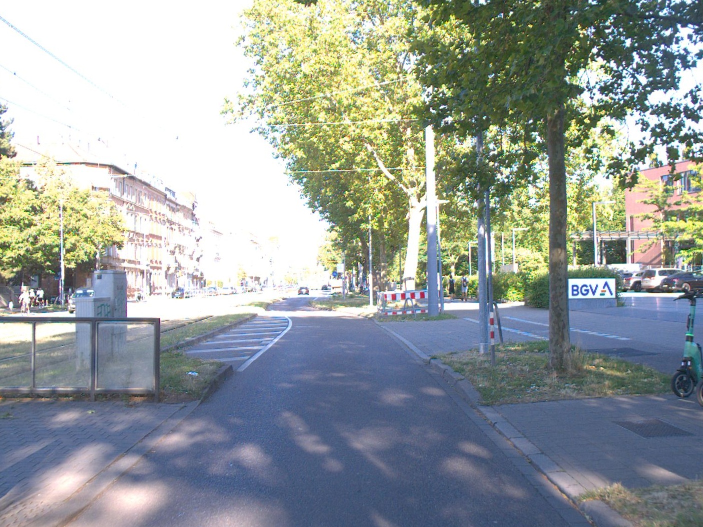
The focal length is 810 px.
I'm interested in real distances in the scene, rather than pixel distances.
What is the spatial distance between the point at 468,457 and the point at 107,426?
358cm

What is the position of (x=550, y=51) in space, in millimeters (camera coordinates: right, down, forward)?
(2088, -2120, 8490)

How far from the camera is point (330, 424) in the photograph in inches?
325

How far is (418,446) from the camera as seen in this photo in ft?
23.4

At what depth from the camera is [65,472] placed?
6.10 m

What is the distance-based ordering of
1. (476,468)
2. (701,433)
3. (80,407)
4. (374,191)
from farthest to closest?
1. (374,191)
2. (80,407)
3. (701,433)
4. (476,468)

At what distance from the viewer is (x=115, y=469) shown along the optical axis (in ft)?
20.5

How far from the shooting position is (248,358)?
15316mm

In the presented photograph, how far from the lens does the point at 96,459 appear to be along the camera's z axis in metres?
6.53

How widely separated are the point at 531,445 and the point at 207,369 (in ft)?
18.6

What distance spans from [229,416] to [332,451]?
2040mm

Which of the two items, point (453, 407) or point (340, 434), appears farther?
point (453, 407)

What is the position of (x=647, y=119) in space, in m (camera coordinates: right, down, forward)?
(4.92, -2.28, 13.39)

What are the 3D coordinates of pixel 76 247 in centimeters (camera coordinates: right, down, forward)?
(-2398, -135, 7070)

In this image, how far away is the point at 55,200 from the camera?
69.7 meters

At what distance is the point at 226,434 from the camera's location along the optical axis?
7.72 meters

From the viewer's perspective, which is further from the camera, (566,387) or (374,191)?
(374,191)

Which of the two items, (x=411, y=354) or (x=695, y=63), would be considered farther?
(x=411, y=354)

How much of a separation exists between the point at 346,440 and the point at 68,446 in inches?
96.1

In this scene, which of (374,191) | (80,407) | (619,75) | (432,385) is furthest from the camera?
(374,191)

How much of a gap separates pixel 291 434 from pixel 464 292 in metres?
48.5

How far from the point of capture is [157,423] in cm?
819

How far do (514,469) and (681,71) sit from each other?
324 inches
